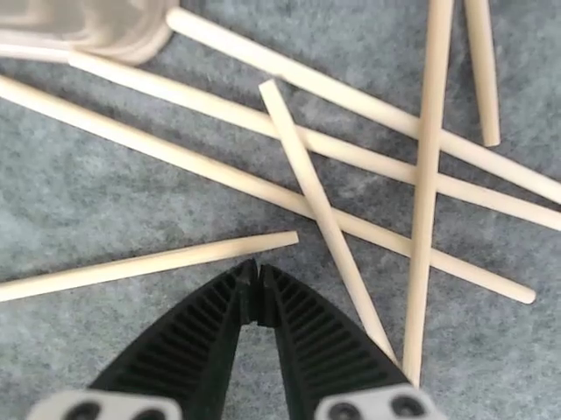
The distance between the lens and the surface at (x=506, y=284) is 0.132 m.
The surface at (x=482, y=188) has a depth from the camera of 0.122 m.
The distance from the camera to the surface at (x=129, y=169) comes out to 0.114 m.
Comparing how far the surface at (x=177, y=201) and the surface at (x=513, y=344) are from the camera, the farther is the surface at (x=513, y=344).
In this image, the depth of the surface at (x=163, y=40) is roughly 0.108 m.
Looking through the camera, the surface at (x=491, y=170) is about 0.123 m away.
